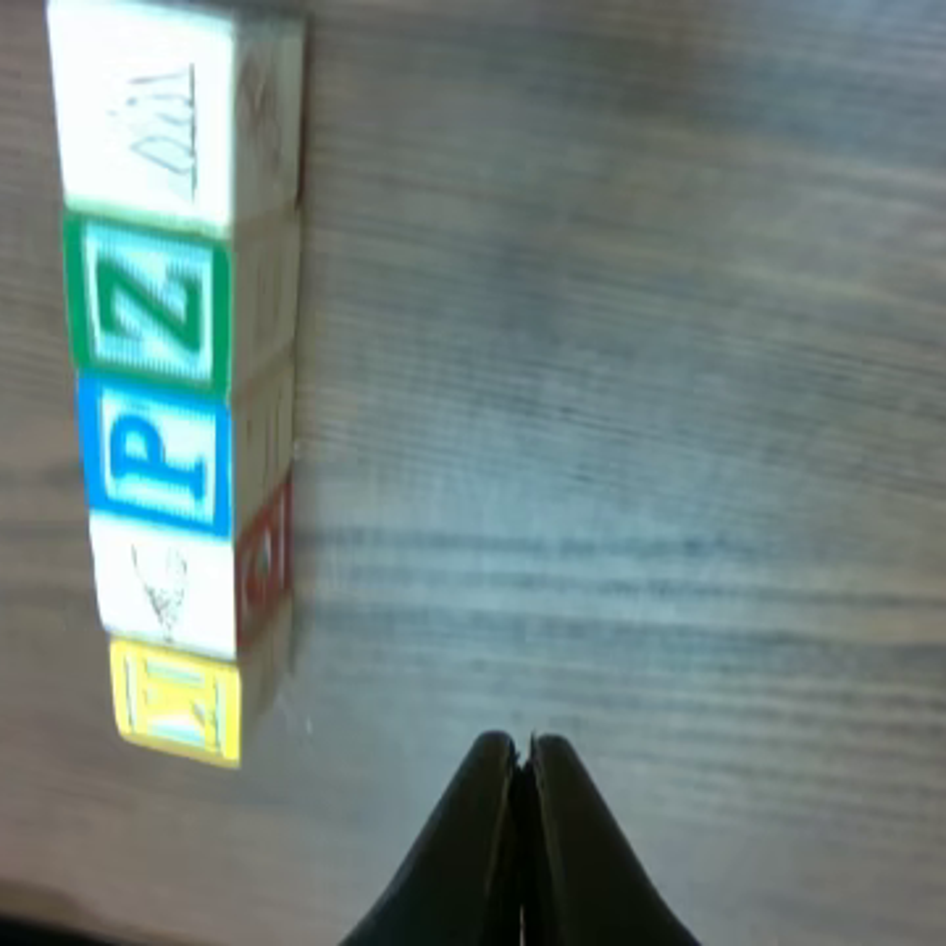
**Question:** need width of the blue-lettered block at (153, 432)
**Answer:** 2.9 centimetres.

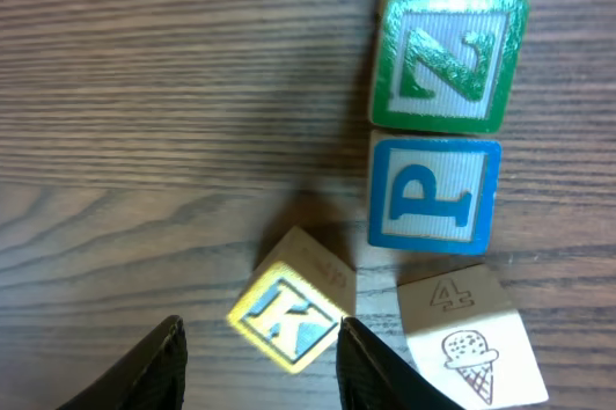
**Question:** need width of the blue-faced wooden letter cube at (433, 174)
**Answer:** 3.0 centimetres.

